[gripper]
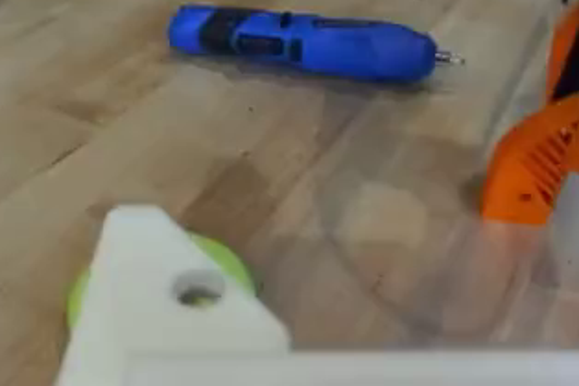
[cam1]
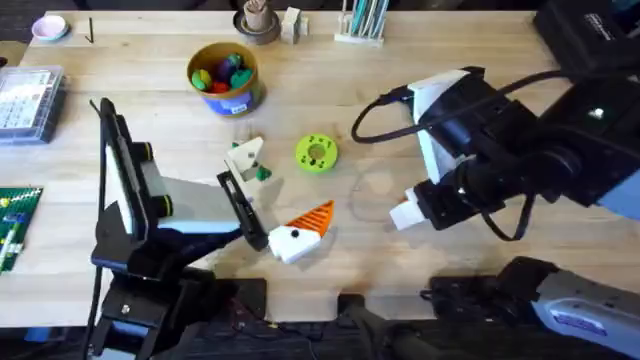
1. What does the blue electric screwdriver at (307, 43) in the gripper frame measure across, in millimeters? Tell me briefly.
43 mm
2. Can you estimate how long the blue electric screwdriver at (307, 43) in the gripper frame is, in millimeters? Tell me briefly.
Around 234 mm long.
